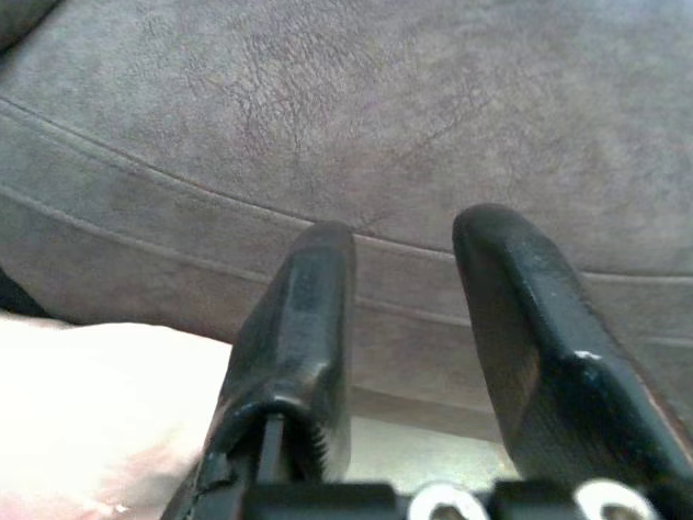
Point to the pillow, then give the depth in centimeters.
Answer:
(94,405), 23.2 centimeters

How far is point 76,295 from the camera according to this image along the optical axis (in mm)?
257

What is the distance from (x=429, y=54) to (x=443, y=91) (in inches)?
0.88

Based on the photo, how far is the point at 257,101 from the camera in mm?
203

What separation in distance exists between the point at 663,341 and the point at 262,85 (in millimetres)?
239

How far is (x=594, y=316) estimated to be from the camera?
0.06m

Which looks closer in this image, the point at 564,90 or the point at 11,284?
the point at 564,90

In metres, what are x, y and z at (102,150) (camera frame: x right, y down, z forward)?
(-0.112, -0.050, 0.203)

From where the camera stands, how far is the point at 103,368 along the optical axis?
0.23 meters

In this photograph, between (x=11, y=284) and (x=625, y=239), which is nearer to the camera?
(x=625, y=239)

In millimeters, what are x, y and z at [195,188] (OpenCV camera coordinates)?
(-70, -34, 205)

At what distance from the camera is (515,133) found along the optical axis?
8.03 inches

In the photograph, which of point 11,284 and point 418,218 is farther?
point 11,284

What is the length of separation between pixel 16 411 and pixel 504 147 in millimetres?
279

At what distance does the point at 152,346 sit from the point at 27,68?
0.475 feet

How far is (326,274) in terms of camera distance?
72 millimetres

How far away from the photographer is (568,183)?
20.2 centimetres

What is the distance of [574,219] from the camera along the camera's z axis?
0.667 feet
